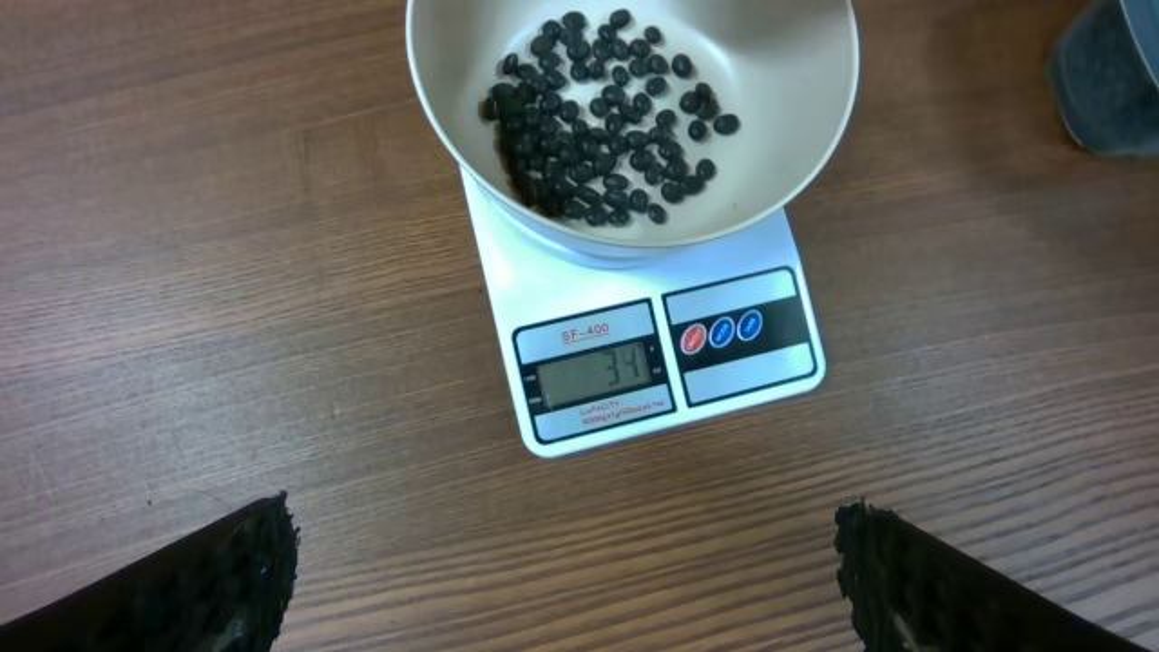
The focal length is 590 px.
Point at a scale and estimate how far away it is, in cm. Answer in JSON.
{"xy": [649, 346], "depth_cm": 27.8}
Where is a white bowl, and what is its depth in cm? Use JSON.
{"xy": [770, 47], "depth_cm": 26.0}
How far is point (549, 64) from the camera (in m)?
0.274
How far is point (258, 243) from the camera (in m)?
0.293
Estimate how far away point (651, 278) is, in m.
0.280
